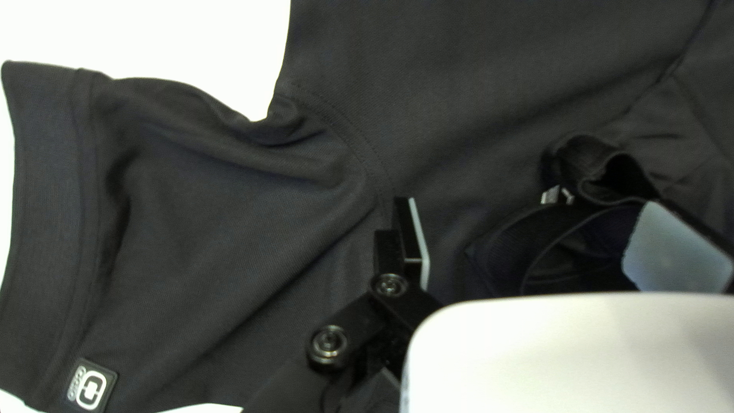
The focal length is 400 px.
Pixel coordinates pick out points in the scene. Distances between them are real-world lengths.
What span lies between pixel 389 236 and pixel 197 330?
0.420 ft

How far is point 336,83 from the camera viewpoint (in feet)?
0.591

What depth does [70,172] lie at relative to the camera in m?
0.173

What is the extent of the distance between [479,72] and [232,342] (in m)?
0.187

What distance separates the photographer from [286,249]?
0.667 ft

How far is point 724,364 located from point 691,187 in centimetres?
18.3

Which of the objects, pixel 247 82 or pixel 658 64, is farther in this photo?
pixel 658 64

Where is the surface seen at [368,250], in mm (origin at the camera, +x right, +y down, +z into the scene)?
(5, 22, 213)

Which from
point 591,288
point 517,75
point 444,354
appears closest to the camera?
point 444,354

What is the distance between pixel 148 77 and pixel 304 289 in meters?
0.123

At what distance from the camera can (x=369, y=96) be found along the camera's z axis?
0.605 ft

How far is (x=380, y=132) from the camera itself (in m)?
0.190

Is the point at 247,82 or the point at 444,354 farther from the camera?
the point at 247,82

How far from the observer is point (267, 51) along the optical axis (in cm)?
17.2

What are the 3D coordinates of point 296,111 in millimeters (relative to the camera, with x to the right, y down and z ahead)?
(-27, -43, 179)

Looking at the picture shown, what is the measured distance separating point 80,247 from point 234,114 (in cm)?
9.4

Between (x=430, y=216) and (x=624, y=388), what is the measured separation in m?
0.151

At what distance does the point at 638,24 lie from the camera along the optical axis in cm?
19.2

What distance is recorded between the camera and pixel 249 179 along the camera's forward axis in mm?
193

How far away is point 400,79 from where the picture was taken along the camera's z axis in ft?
0.603

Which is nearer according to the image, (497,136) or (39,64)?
(39,64)

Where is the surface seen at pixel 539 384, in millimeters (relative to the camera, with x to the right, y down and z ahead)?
(28, 27, 62)

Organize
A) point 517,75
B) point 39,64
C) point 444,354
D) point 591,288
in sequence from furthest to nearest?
point 591,288, point 517,75, point 39,64, point 444,354
